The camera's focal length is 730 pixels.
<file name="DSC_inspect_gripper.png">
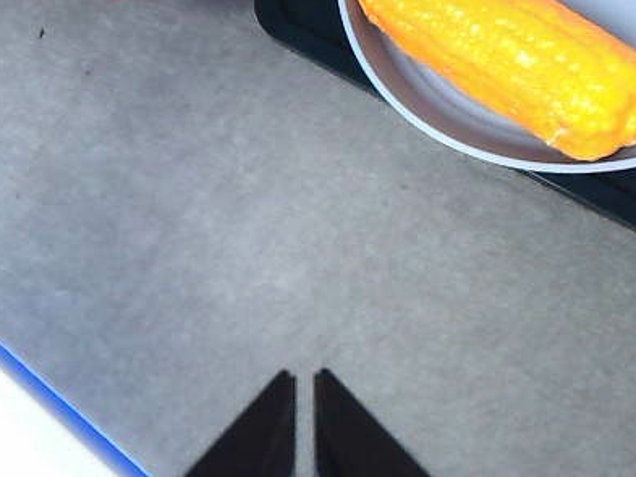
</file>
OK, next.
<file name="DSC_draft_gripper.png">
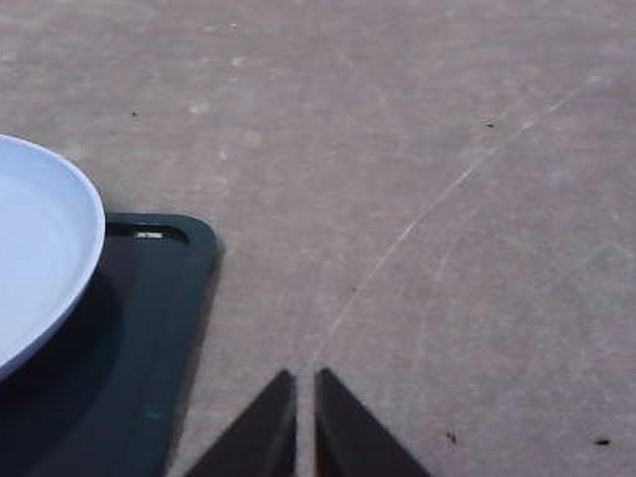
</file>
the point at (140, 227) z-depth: 35.0 cm
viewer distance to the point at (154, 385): 26.8 cm
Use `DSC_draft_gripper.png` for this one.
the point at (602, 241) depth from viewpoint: 35.7 cm
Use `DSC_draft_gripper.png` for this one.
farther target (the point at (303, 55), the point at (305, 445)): the point at (303, 55)
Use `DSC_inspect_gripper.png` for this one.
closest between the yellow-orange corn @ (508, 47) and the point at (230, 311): the yellow-orange corn @ (508, 47)
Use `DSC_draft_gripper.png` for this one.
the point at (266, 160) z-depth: 41.2 cm
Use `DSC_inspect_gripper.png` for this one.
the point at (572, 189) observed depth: 29.2 cm
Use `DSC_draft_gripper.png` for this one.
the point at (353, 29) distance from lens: 58.5 cm
